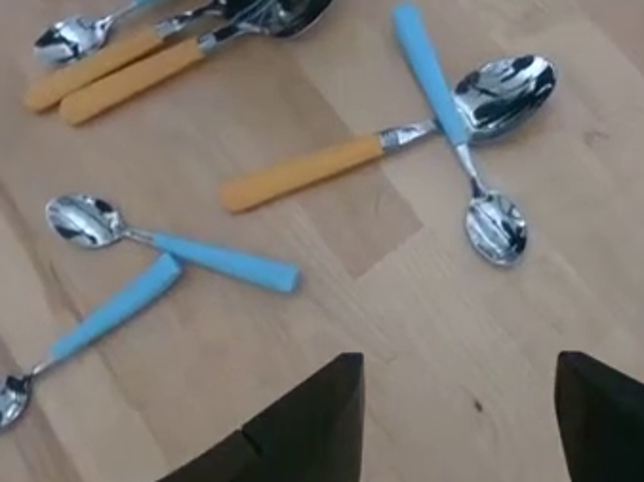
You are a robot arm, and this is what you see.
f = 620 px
[INFO] jaw tips to the blue handle at (406, 18) forward along the approach axis (mm): 267
[INFO] the light-blue handle at (149, 286) camera depth (mm): 337
